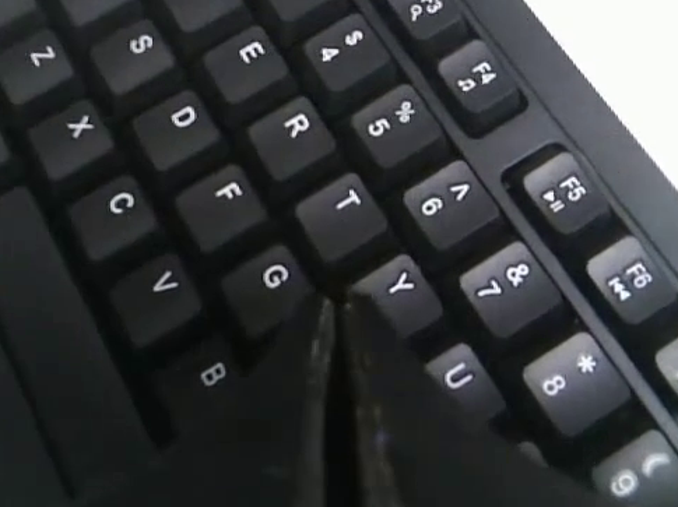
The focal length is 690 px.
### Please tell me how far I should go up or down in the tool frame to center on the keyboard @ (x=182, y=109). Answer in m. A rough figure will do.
up by 0.04m

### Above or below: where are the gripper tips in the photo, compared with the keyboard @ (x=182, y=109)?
below

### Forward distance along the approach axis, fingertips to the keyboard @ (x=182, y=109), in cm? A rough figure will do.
4cm

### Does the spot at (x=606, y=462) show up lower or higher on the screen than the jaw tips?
lower

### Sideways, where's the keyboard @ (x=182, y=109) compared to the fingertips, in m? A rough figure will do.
left by 0.03m

